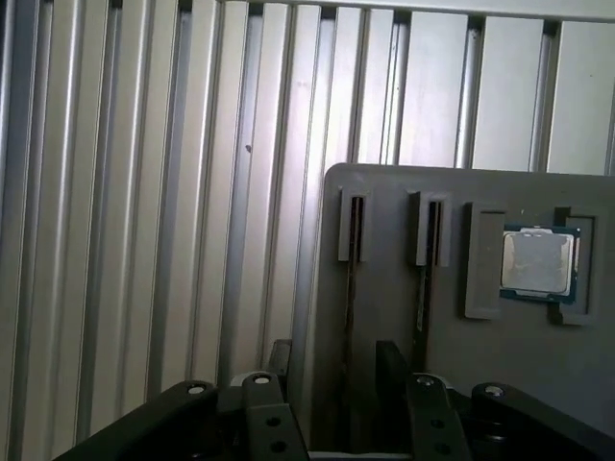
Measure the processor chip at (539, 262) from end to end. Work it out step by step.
Actual size ≈ 3.6 cm
Edge pixels: (537, 300), (542, 227)
Size in pixels = √((542 - 537)² + (300 - 227)²) = 73 px
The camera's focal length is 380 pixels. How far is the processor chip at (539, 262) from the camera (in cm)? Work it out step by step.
Distance from the camera = focal length × actual size / size in pixels = 380 × 3.6 / 73 = 18.7 cm
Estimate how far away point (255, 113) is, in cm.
20.8
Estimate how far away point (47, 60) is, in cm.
21.5
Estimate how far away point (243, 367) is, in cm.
21.0
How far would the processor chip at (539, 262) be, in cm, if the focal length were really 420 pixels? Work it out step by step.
Distance from the camera = focal length × actual size / size in pixels = 420 × 3.6 / 73 = 20.7 cm
